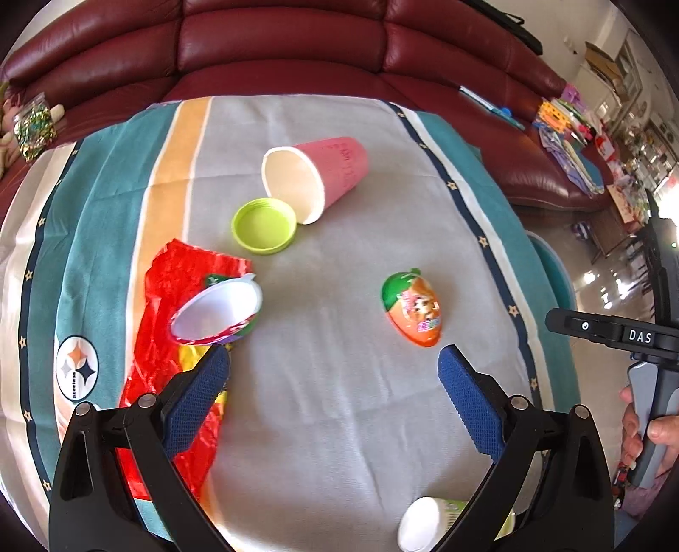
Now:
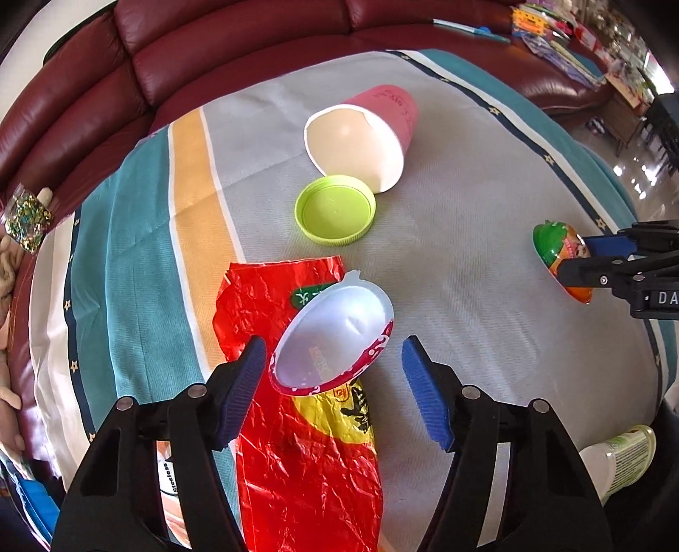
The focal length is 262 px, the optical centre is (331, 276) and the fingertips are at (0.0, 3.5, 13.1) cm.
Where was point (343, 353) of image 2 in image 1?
[217, 325]
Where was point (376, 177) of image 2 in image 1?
[305, 211]
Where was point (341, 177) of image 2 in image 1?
[279, 202]
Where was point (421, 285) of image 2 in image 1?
[303, 304]
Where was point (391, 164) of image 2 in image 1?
[317, 205]
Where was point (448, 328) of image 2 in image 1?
[312, 344]
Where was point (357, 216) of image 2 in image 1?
[276, 236]
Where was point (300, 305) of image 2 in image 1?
[208, 286]
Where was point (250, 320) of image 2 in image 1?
[171, 283]
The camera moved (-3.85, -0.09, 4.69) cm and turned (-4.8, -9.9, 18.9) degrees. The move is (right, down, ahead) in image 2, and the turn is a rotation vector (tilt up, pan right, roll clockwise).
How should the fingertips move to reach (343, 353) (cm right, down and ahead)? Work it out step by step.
Same point in image 1: (217, 325)
Lens distortion: too large to triangulate
Estimated depth ≈ 11.5 cm
Right of the camera = (x - centre x) · depth / focal length = (343 - 331) · 11.5 / 262 = 0.5 cm
Down from the camera = (y - centre y) · depth / focal length = (353 - 276) · 11.5 / 262 = 3.4 cm
From the fingertips = (right, down, depth) - fingertips = (0.5, 3.4, 11.5) - (0.0, 3.5, 13.1) = (0.5, -0.1, -1.6) cm
Would the fingertips close on that exact spot? yes
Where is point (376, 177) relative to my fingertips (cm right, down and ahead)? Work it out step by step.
Same point in image 1: (305, 211)
Lens distortion: too large to triangulate
Estimated depth ≈ 17.2 cm
Right of the camera ≈ 3.1 cm
Down from the camera ≈ -7.0 cm
From the fingertips = (right, down, depth) - fingertips = (3.1, -7.0, 17.2) - (0.0, 3.5, 13.1) = (3.1, -10.5, 4.1) cm
Would the fingertips close on that exact spot? no
